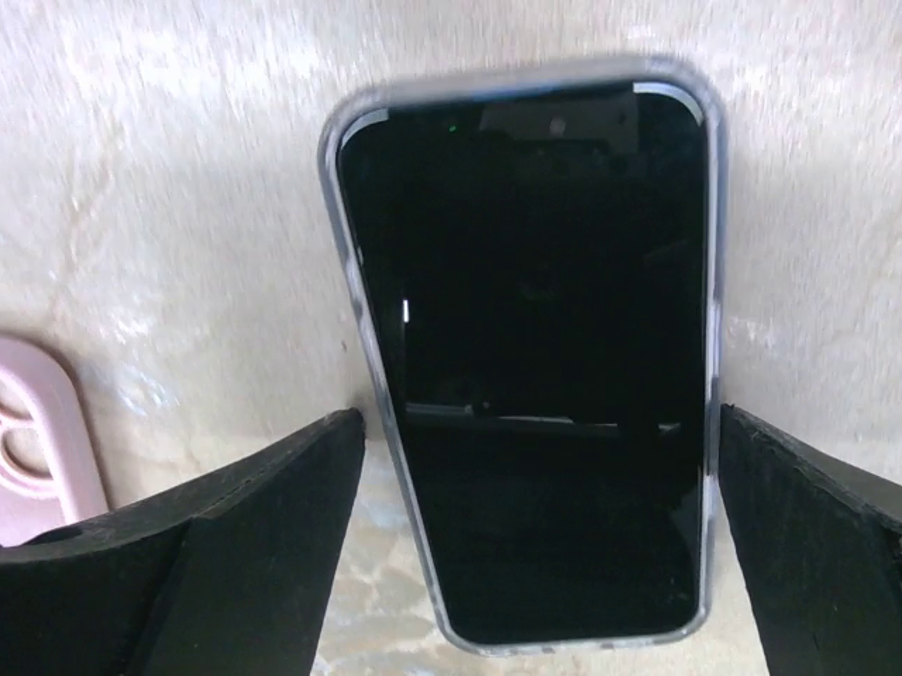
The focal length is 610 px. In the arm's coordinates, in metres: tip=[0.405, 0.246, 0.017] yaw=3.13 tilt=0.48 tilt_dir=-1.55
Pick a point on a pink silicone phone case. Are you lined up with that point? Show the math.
Pink silicone phone case: at (2, 500)
Where the gripper would land: (530, 450)
Offset right in the image ≈ -0.139 m
Offset up in the image ≈ -0.018 m
Image right, in the arm's axes = (cos(yaw), sin(yaw)) = (cos(3.13), sin(3.13)) = (-1.000, 0.012)
Image up, in the arm's axes = (-sin(yaw), cos(yaw)) = (-0.012, -1.000)
Move = offset right × image right + offset up × image up = -0.139 × (-1.000, 0.012) + (-0.018) × (-0.012, -1.000) = (0.139, 0.016) m
Target = tip + move = (0.405, 0.246) + (0.139, 0.016) = (0.544, 0.262) m
Distance to move = √(0.139² + 0.016²) = 0.140 m
Lined up (within 0.02 m)? 0.140 ≥ 0.02, so no
